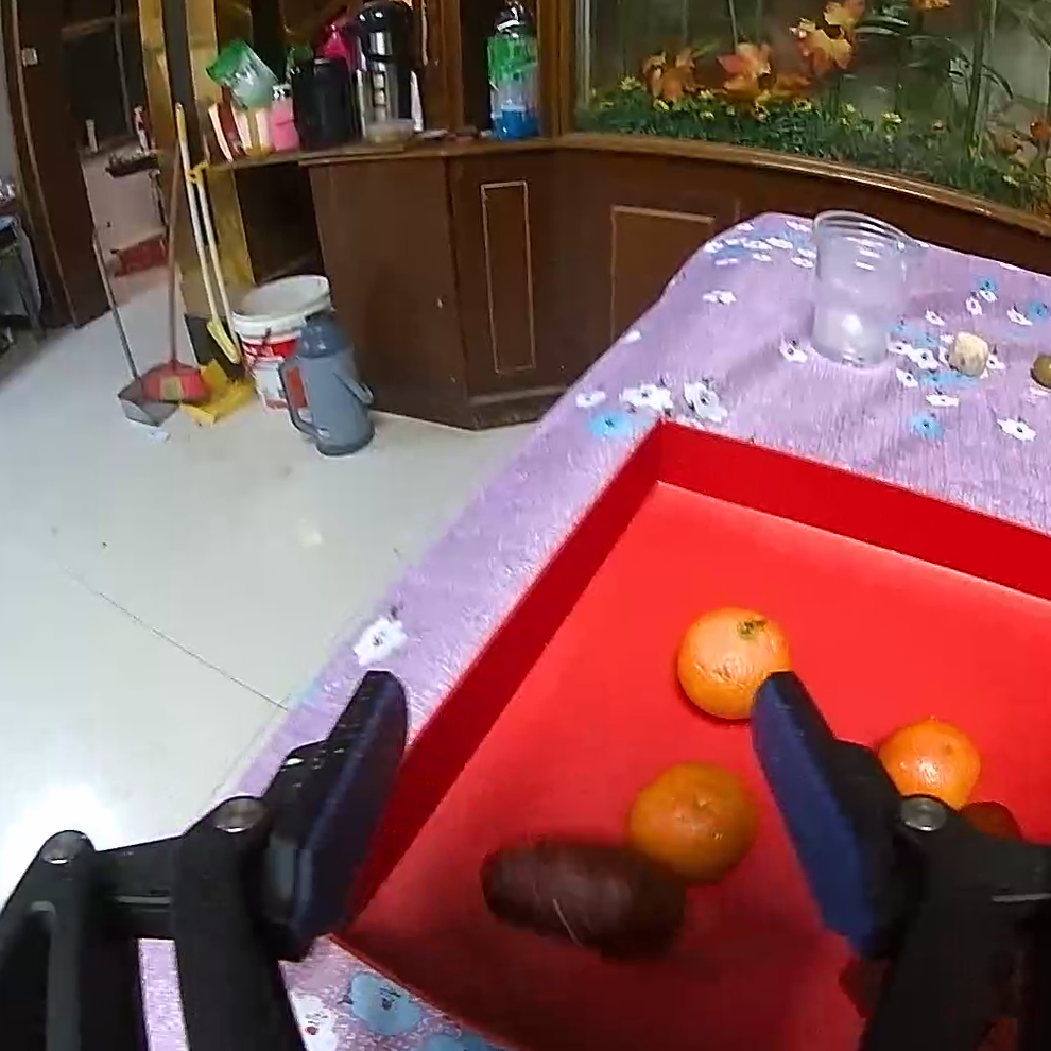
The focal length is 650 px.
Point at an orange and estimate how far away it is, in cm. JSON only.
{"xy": [728, 650], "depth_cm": 18.9}
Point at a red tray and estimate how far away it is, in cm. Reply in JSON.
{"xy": [911, 607], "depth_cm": 23.5}
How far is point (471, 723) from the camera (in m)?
0.186
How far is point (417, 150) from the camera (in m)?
1.237
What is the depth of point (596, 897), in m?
0.131
